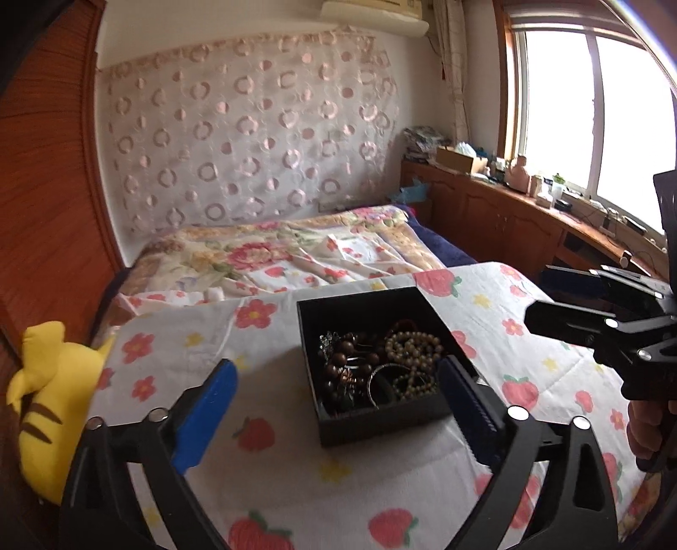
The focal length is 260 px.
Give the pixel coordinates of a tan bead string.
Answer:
(413,345)

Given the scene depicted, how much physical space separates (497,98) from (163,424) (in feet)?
7.452

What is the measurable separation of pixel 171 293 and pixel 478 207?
1683mm

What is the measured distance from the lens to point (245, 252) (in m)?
1.043

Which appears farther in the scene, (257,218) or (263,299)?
(257,218)

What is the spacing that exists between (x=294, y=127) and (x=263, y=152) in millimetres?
293

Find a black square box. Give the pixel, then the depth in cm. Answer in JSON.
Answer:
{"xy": [339, 427], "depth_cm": 15.9}

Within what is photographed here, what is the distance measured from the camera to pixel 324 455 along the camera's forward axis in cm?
17.7

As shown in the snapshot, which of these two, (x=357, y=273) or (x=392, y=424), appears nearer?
(x=392, y=424)

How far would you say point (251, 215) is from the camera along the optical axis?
191.5 centimetres

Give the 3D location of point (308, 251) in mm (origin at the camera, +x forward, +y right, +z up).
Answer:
(1053, -121, 148)

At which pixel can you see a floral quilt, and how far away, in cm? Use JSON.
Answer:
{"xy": [279, 254], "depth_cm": 102.6}

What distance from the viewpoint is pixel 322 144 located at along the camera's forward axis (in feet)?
5.835

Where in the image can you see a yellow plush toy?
(51, 394)

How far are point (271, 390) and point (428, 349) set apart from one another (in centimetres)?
15.5

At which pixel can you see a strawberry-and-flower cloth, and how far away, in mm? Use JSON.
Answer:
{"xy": [271, 478], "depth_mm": 157}

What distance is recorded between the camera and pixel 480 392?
0.259 feet

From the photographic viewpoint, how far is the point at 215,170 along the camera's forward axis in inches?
63.58

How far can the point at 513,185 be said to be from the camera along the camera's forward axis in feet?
4.254

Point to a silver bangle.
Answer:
(383, 381)

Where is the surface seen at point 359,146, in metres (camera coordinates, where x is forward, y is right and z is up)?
(1.849, 0.170, 1.126)

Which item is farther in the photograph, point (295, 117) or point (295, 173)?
point (295, 173)

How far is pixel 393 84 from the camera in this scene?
63.86 inches
